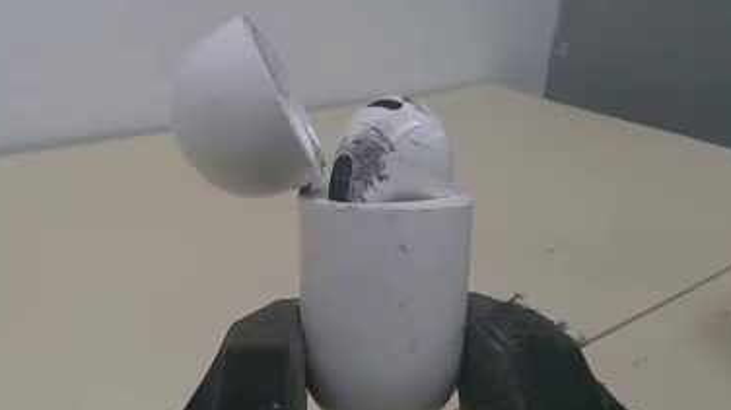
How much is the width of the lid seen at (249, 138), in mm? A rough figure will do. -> ~14 millimetres
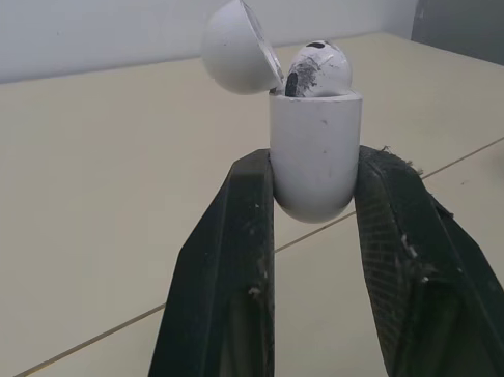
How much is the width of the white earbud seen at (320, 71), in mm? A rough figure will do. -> ~13 millimetres
